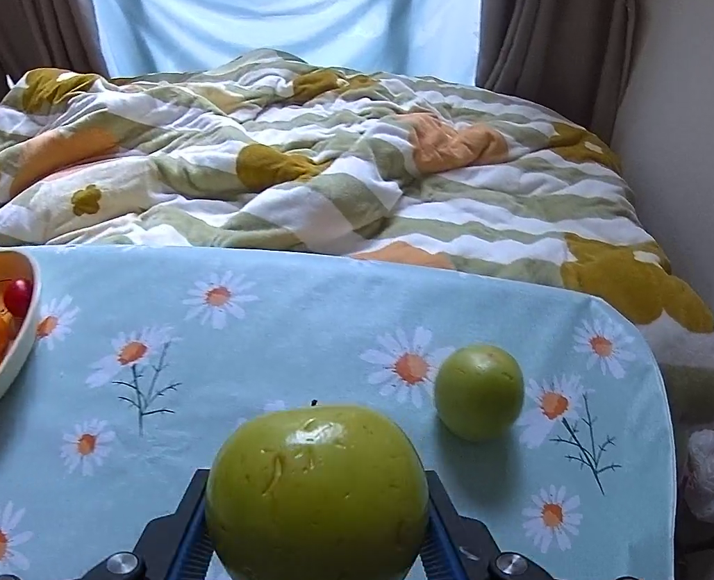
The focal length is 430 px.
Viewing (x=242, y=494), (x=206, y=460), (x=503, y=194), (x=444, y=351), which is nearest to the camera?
(x=242, y=494)

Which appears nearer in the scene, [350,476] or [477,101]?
[350,476]

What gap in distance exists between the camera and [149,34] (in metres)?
1.24

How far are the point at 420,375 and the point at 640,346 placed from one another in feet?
0.58

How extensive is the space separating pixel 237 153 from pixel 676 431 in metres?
0.79

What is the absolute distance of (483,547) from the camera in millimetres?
74

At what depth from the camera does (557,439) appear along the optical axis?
0.23m

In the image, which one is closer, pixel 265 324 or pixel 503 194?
pixel 265 324

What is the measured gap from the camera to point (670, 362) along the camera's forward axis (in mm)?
389

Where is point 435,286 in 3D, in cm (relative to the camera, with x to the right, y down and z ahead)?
(5.9, -0.4, 31.7)

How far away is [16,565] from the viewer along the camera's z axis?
0.509 ft

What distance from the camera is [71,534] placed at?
0.18 m

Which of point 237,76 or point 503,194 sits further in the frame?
point 237,76

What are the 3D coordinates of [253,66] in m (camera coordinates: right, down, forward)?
(-0.267, -0.650, 1.073)

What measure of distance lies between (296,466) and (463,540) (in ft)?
0.13

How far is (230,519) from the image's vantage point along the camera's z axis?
0.08 metres

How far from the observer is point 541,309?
0.31 meters

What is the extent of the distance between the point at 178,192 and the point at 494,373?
666mm

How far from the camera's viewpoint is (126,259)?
33.5cm

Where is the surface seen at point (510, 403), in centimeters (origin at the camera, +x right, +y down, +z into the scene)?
(8.2, 5.7, 21.0)

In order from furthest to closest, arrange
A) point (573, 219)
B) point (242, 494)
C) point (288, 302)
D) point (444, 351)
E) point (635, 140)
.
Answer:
point (635, 140), point (573, 219), point (288, 302), point (444, 351), point (242, 494)

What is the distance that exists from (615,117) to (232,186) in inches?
43.85

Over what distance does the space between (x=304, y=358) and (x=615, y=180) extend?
808 millimetres
